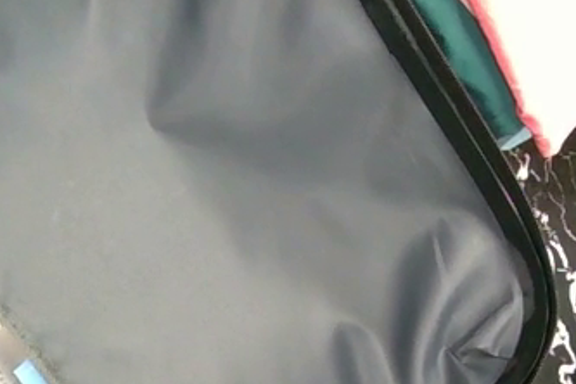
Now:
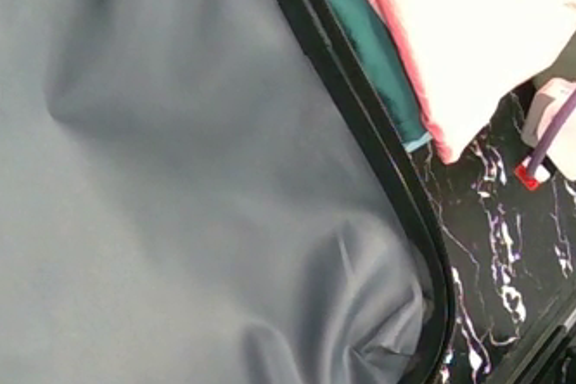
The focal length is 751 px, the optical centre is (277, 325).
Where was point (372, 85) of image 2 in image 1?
[460, 80]
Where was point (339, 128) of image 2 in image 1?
[429, 126]
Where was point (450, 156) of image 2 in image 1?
[549, 149]
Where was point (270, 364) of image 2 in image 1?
[361, 364]
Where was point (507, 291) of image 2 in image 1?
out of view
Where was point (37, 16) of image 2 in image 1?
[136, 34]
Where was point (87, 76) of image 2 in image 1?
[183, 87]
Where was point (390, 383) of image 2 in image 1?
out of view
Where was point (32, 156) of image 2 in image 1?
[131, 164]
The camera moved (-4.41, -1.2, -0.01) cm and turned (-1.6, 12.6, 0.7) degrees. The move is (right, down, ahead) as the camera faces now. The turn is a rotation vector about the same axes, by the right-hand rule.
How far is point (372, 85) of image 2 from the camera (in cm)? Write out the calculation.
Same point in image 1: (460, 80)
Lens distortion: small
With the camera's turn undone = (460, 80) rotated by (1.6, -12.6, -0.7) degrees = (289, 63)
Disparity in x = 289 - 372 = -83 px
Pixels from centre = 289 - 277 = 12 px
Depth = (focal length * move right - pixels from centre * move ahead) / disparity = (751 * (-4.41) - 12 * (-0.01)) / (-83) = (-3311.91 - (-0.12)) / (-83) = -3311.79 / (-83) = 39.9 cm
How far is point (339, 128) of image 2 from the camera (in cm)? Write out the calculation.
Same point in image 1: (429, 126)
Lens distortion: small
With the camera's turn undone = (429, 126) rotated by (1.6, -12.6, -0.7) degrees = (260, 107)
Disparity in x = 260 - 339 = -79 px
Pixels from centre = 260 - 277 = -17 px
Depth = (focal length * move right - pixels from centre * move ahead) / disparity = (751 * (-4.41) - (-17) * (-0.01)) / (-79) = (-3311.91 - 0.17) / (-79) = -3312.08 / (-79) = 41.9 cm
